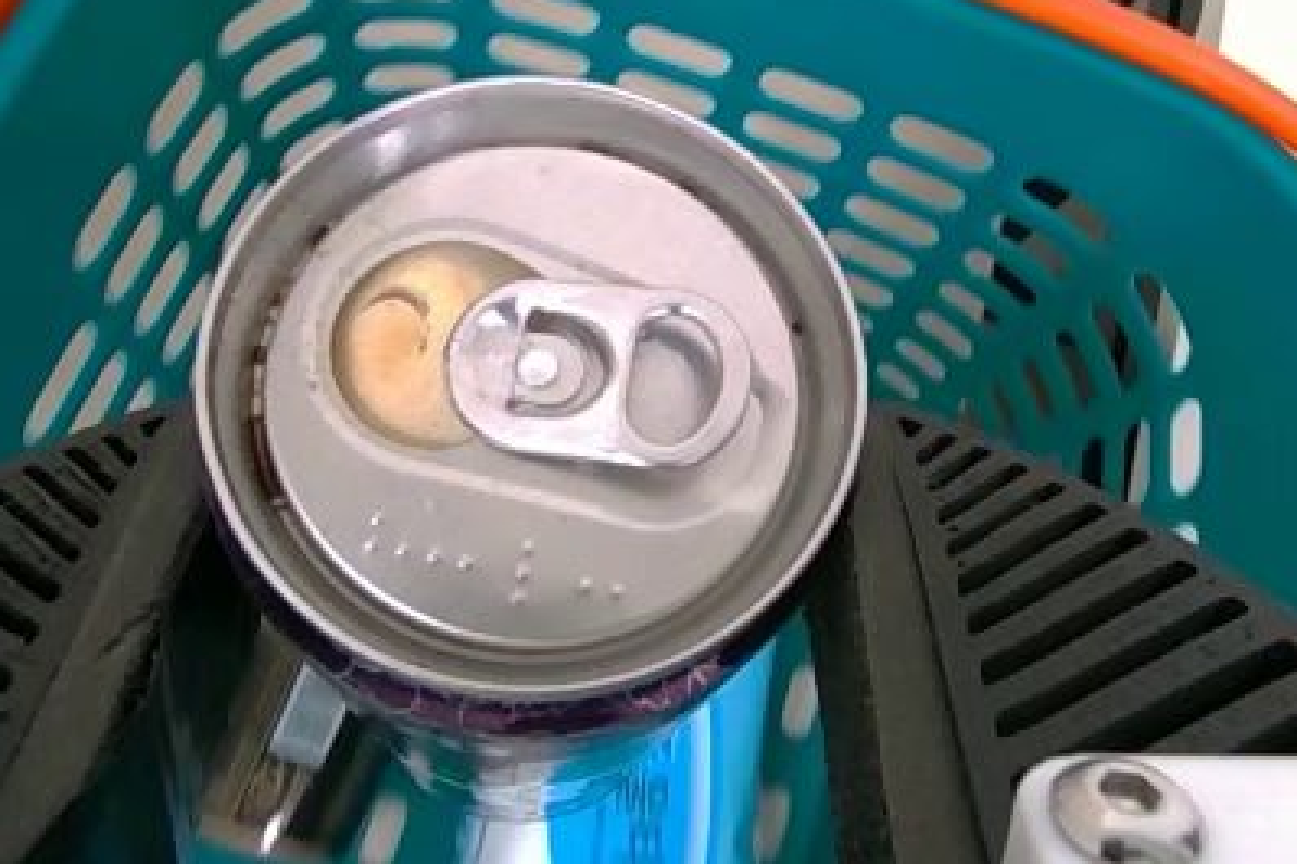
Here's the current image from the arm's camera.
Prompt: If you stood in front of the camera looking at it, would the basket seen at <1142, 187> be on your left?
Response: yes

Prompt: Taking x to grow rightward, would the offset dx = x_object - x_centre for the basket seen at <1142, 187> be positive or negative?
Response: positive

